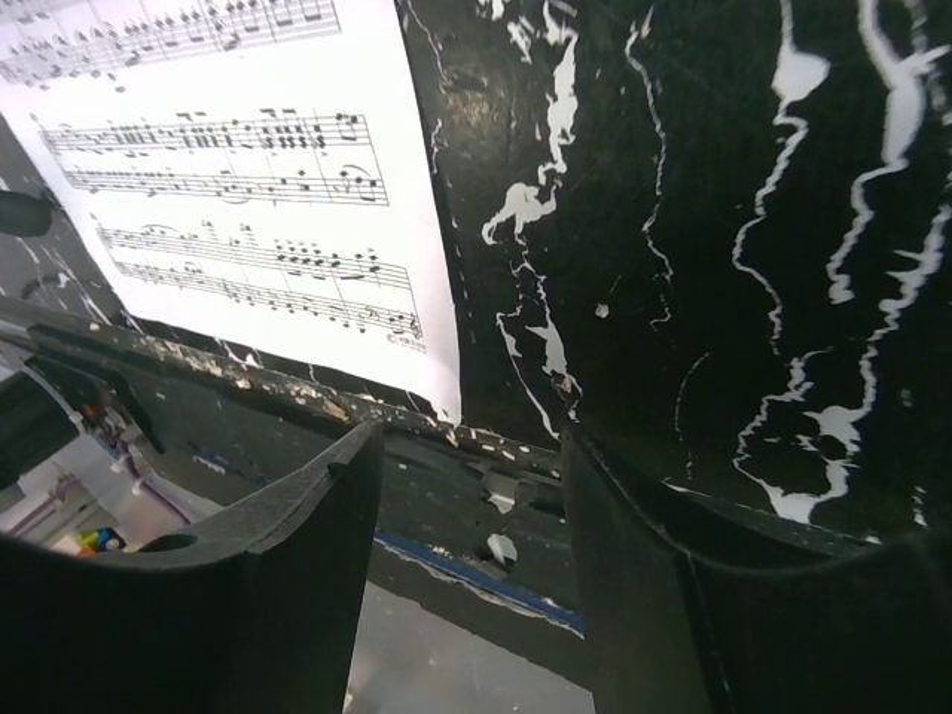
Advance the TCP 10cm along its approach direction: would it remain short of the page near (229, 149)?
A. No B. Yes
A.
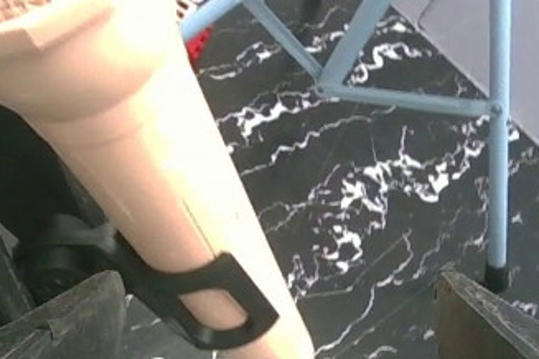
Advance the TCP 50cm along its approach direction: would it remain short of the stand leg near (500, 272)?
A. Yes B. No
B.
